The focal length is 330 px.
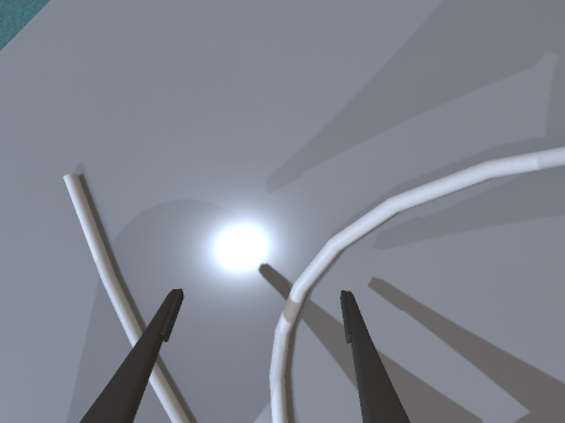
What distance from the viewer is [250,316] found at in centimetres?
13.7

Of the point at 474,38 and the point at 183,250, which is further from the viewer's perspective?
the point at 183,250

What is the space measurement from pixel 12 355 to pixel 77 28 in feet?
0.58

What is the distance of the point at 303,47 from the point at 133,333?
0.14 metres

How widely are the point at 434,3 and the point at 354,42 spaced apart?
0.096ft

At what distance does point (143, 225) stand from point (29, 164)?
0.08 m

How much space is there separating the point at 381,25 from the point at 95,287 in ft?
0.57

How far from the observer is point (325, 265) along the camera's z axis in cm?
12.1

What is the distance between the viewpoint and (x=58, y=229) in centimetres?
17.4

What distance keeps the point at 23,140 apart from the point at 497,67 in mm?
224

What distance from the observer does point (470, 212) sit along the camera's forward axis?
0.357ft

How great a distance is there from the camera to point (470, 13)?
4.27 inches

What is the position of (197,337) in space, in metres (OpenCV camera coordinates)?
(-0.037, 0.056, 0.146)

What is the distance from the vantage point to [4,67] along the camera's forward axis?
188 mm

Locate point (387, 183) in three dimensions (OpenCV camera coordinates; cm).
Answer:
(3.8, -1.0, 11.8)

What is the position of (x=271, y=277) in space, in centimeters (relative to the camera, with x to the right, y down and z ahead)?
(-0.4, 2.7, 13.4)

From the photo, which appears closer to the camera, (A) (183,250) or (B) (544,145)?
(B) (544,145)

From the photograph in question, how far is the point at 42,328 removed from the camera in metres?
0.18

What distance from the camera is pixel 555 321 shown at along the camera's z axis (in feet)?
0.33

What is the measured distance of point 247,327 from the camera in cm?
13.8
